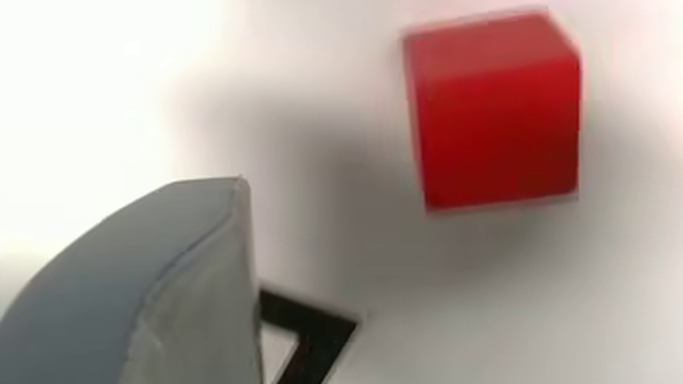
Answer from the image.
Question: Estimate the red cube's real width, not how big it looks in the image. Measure in mm. Spell it out.
Answer: Thirty-nine millimetres

